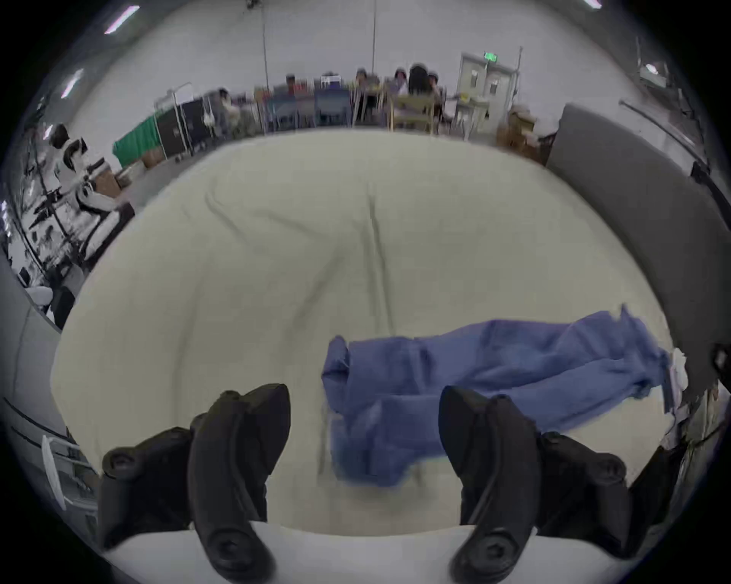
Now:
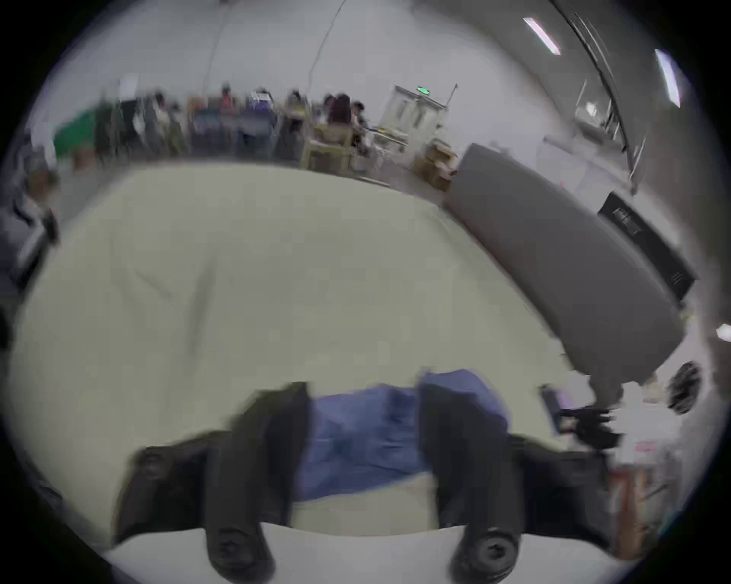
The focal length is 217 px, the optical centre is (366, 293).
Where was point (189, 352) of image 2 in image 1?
[329, 290]
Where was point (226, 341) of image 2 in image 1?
[380, 277]
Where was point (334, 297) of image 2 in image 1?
[489, 237]
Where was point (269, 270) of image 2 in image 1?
[411, 209]
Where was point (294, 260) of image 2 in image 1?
[434, 201]
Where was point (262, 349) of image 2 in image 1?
[428, 285]
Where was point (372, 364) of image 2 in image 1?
[545, 308]
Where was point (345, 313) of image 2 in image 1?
[506, 255]
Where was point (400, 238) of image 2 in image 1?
[524, 192]
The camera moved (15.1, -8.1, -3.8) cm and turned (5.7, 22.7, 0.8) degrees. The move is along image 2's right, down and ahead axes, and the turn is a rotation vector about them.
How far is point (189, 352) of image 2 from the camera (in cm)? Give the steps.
Match in image 1: (329, 290)
Lens distortion: too large to triangulate
Depth by eye ~ 29.1 cm
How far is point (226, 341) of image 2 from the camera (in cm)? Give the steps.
Match in image 1: (380, 277)
Lens distortion: too large to triangulate
Depth by eye ~ 33.4 cm
